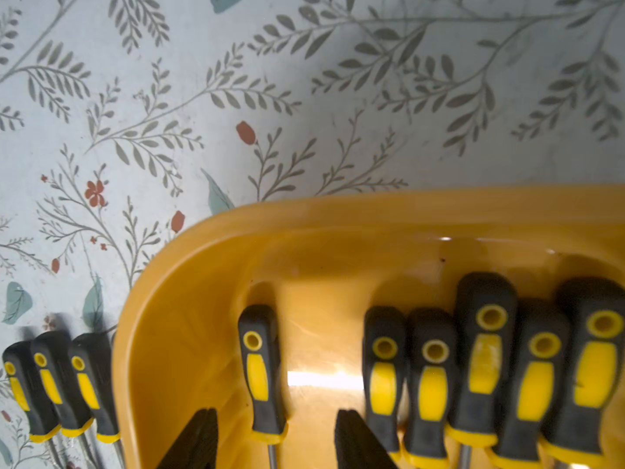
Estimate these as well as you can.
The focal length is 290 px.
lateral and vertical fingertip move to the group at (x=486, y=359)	right: 7.1 cm, then up: 1.3 cm
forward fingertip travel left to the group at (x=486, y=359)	1.4 cm
